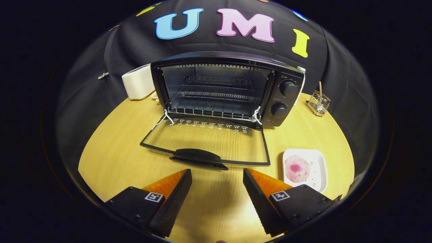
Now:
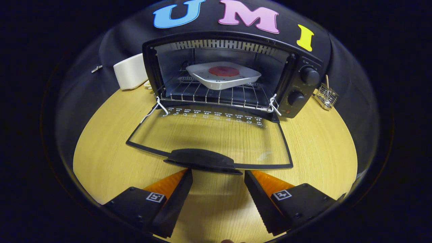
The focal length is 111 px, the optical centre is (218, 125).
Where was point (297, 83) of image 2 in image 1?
[278, 96]
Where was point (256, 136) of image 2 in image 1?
[244, 142]
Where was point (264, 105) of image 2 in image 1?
[250, 116]
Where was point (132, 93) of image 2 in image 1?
[140, 104]
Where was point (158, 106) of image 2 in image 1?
[165, 117]
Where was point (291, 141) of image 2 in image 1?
[276, 146]
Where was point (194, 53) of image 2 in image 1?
[195, 70]
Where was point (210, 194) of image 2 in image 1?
[204, 185]
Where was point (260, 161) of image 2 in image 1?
[245, 160]
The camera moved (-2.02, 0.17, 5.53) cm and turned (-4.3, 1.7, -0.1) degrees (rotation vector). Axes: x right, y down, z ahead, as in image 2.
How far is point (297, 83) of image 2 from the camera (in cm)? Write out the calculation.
Match in image 1: (278, 96)
Lens distortion: too large to triangulate
Depth: about 14.5 cm
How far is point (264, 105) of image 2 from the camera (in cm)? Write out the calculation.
Match in image 1: (250, 116)
Lens distortion: too large to triangulate
Depth: about 18.6 cm
